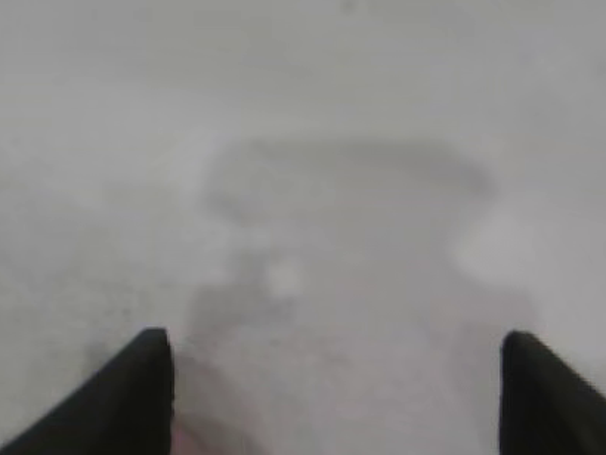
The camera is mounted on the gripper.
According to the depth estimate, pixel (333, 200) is 0.222 meters from the camera.
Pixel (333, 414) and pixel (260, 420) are 0.021 meters apart.
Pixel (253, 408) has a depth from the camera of 0.226 meters.
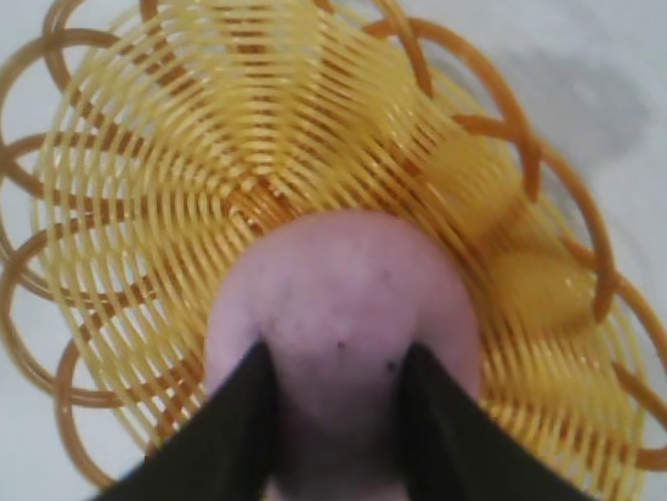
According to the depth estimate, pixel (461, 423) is 0.091 meters from the camera.
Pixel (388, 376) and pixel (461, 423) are 0.023 meters apart.
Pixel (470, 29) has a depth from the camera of 0.149 meters.
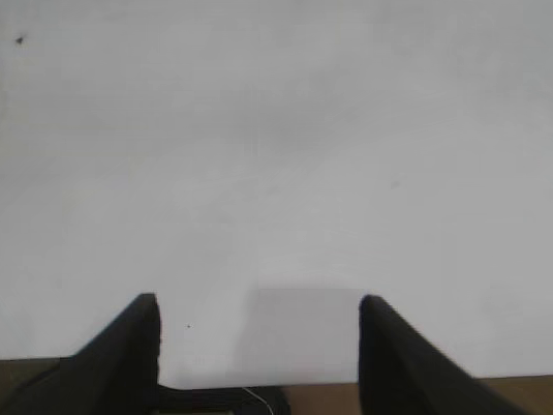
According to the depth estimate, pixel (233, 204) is 0.339 meters from the camera.
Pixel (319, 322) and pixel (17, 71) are 0.263 meters apart.
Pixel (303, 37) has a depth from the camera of 0.352 meters.
